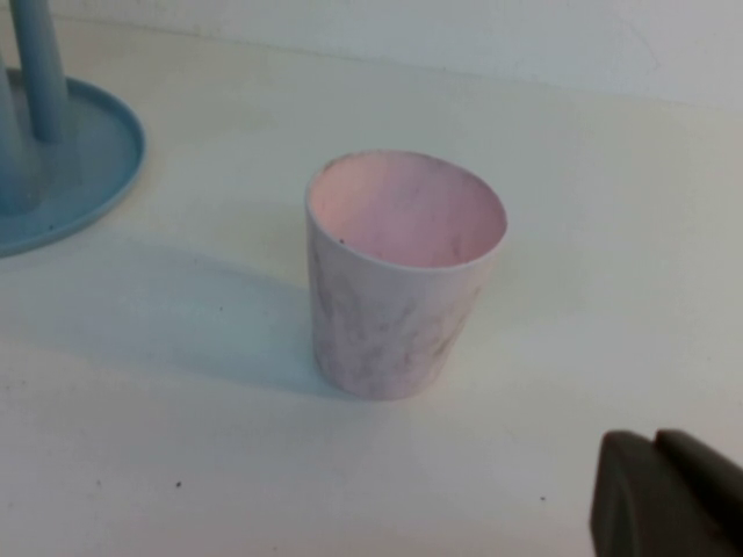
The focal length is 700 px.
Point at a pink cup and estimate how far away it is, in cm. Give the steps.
Pixel: (406, 229)
Endpoints: (403, 152), (413, 393)
Size in pixels = sqrt((413 - 403)^2 + (393 - 152)^2) = 241 px
Real size ≈ 10.3 cm
Distance from the camera = focal length * real size / size in pixels = 700 * 10.3 / 241 = 29.9 cm
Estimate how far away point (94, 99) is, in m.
0.462
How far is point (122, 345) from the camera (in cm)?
30.8
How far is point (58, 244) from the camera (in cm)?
35.3
